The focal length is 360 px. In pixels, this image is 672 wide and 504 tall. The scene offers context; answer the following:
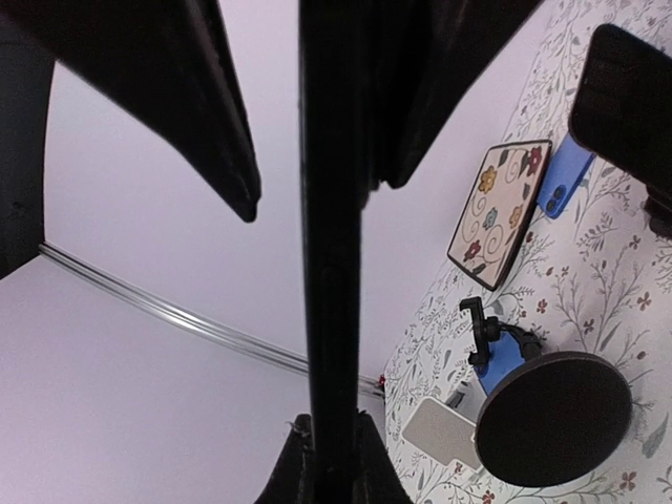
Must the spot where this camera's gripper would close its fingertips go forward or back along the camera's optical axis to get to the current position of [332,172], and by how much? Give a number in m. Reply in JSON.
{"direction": "back", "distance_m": 0.052}

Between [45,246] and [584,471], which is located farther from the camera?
[45,246]

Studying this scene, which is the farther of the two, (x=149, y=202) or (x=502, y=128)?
(x=149, y=202)

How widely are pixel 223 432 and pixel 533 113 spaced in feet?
2.478

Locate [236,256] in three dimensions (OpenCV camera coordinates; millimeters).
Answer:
(-196, 20, 715)

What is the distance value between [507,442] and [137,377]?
0.649 meters

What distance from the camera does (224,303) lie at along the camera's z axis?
76.0 cm

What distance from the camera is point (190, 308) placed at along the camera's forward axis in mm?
775

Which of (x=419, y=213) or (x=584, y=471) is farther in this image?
(x=419, y=213)

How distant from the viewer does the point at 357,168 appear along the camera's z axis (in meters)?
0.042

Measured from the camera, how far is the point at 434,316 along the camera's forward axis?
0.617 meters

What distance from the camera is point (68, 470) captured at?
0.373 m

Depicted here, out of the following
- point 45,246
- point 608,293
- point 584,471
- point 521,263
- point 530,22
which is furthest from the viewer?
point 45,246

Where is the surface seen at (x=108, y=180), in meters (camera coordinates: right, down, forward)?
(-0.493, -0.148, 0.675)

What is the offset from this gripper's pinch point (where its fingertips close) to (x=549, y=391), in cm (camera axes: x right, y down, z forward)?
(13.4, 3.8, 8.9)

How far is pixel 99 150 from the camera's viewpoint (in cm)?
65.1

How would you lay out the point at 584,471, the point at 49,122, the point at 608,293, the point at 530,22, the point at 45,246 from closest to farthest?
the point at 584,471, the point at 608,293, the point at 530,22, the point at 49,122, the point at 45,246

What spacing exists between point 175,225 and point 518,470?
0.712 meters

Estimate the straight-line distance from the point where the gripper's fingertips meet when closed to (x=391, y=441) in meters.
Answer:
0.570

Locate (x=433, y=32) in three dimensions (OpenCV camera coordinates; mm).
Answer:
(13, -28, 39)

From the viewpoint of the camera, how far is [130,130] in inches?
24.75

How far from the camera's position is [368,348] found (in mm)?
770

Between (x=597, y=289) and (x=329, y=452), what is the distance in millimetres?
308

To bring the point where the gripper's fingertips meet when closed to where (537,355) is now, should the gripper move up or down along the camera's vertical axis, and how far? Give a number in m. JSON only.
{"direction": "down", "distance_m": 0.047}

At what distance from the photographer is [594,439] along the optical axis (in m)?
0.174

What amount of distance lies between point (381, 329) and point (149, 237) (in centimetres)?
54.3

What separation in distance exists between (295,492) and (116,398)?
65.3 centimetres
